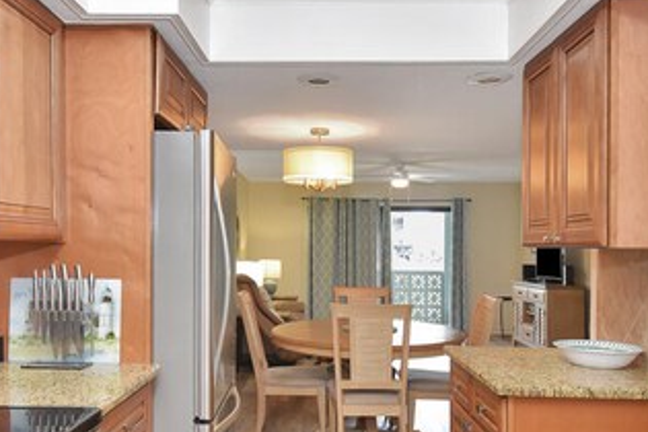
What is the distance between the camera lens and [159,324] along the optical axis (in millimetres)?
2285

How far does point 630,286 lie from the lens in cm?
255

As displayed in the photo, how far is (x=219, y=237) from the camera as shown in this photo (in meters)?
2.47

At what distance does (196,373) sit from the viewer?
7.46 feet

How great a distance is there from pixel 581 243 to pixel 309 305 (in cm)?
664

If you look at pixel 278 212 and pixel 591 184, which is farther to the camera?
pixel 278 212

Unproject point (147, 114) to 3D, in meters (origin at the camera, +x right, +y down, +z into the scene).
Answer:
(-0.64, -0.36, 2.31)

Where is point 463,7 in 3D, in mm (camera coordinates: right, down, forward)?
(584, -880, 2870)

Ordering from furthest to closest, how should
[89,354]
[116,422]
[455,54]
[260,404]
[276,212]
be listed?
[276,212], [260,404], [455,54], [89,354], [116,422]

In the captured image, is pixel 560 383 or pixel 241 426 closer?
pixel 560 383

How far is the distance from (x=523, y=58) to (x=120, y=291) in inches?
75.0

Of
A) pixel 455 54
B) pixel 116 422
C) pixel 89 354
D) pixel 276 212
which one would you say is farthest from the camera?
pixel 276 212

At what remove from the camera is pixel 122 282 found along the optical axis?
7.41ft

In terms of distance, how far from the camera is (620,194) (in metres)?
2.10

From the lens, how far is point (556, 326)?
6366 millimetres

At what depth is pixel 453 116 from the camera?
14.0 ft

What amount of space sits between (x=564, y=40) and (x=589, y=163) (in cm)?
55

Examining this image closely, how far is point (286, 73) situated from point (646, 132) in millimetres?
1593

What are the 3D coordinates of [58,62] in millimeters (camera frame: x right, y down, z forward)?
(-935, -535, 2257)

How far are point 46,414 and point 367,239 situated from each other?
7.36 meters

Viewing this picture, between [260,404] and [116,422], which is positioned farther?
[260,404]

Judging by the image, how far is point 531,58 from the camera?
283 centimetres

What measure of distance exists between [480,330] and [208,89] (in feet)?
8.18
